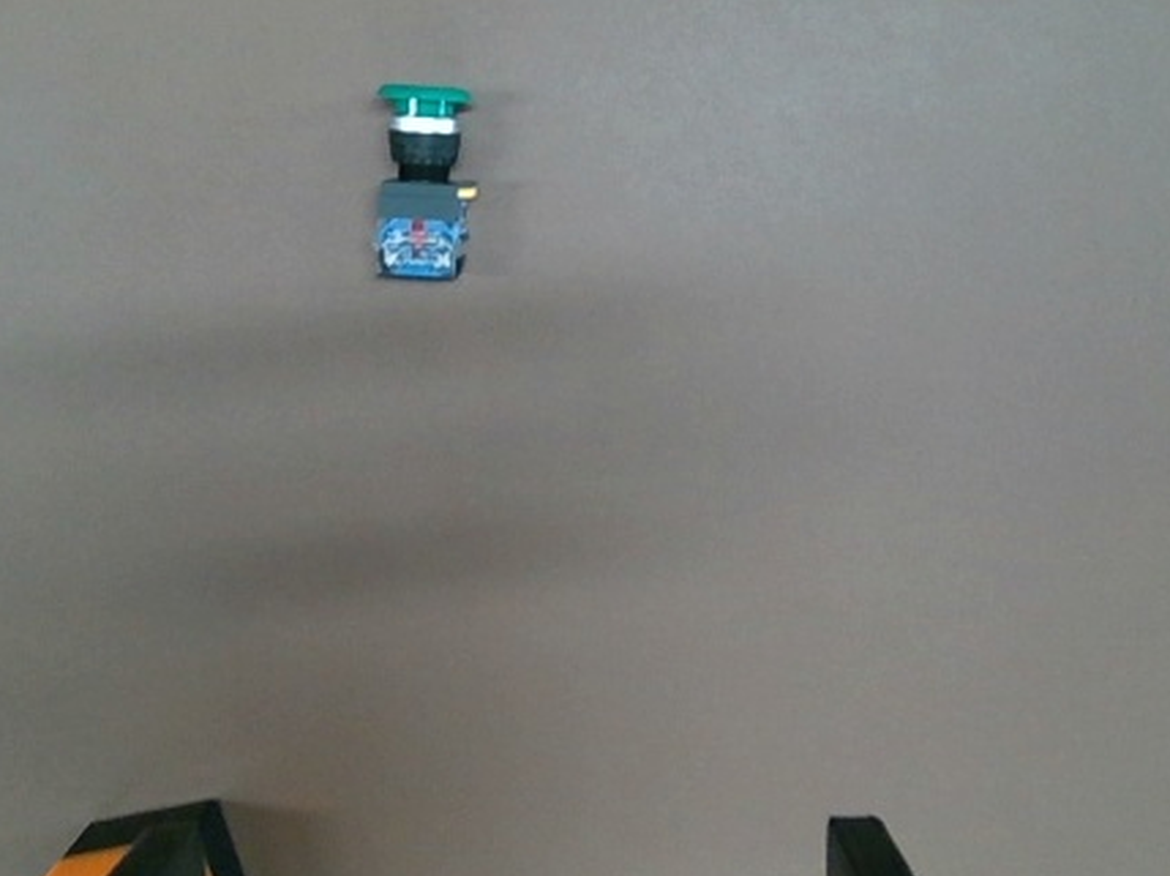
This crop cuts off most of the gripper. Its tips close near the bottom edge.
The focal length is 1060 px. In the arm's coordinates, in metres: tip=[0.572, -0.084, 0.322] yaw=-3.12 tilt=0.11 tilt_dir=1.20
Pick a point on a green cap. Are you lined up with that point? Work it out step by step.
Green cap: at (413, 102)
Spot straight below the gripper: (586, 429)
Gap right in the image ~ -0.068 m
Gap up in the image ~ 0.142 m
Image right, in the arm's axes = (cos(yaw), sin(yaw)) = (cos(-3.12), sin(-3.12)) = (-1.000, -0.022)
Image up, in the arm's axes = (-sin(yaw), cos(yaw)) = (0.022, -1.000)
Move = gap right * image right + gap up * image up = -0.068 * (-1.000, -0.022) + 0.142 * (0.022, -1.000) = (0.071, -0.141) m
Goal = tip + move = (0.572, -0.084) + (0.071, -0.141) = (0.643, -0.225) m
Length of the move = sqrt(0.071**2 + (-0.141)**2) = 0.158 m
Lined up (within 0.02 m)? 0.158 >= 0.02, so no
